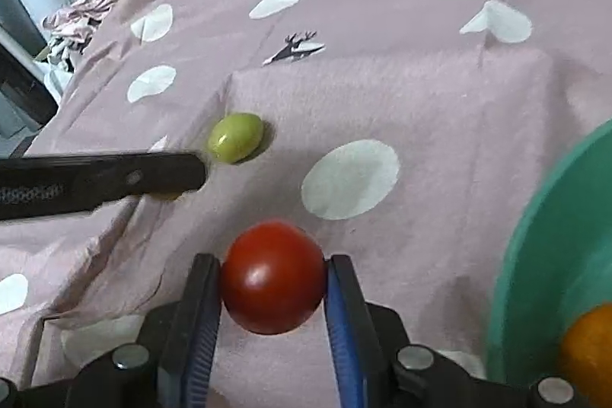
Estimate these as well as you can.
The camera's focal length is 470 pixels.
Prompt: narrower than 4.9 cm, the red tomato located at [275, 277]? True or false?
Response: True.

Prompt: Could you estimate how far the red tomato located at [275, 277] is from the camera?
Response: 10.8 cm.

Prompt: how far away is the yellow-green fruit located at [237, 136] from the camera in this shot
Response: 36.5 cm.

